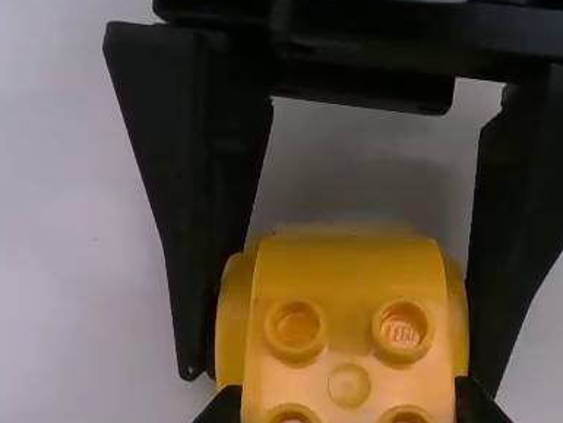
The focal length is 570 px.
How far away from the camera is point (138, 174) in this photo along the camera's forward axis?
0.610 feet

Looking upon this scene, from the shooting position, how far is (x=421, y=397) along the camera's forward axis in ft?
0.276

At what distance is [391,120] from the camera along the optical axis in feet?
0.629

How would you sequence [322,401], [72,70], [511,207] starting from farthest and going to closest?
[72,70] → [511,207] → [322,401]

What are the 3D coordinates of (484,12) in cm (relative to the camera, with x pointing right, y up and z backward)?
(3.6, 3.5, -9.7)

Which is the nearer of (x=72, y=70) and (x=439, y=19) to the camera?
(x=439, y=19)

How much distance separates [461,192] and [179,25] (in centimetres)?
10.3

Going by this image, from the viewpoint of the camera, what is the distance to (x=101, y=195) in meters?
0.183

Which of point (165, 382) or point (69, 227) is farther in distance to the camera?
point (69, 227)

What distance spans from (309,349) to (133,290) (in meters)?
0.089

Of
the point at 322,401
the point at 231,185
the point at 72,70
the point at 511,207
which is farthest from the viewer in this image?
the point at 72,70

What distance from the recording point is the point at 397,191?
17.7 cm

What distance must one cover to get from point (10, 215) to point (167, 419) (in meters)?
0.081

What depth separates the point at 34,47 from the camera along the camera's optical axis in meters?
0.223

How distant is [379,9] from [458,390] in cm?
6.6

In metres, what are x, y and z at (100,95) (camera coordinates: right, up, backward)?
(-0.062, 0.040, -0.206)

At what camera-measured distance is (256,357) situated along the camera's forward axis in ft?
0.293

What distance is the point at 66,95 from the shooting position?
0.207m

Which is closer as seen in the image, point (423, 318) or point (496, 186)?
point (423, 318)

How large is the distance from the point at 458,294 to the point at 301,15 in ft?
0.201

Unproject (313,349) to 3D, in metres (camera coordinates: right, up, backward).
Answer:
(0.005, -0.021, -0.087)

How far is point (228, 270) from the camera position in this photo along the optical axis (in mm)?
124
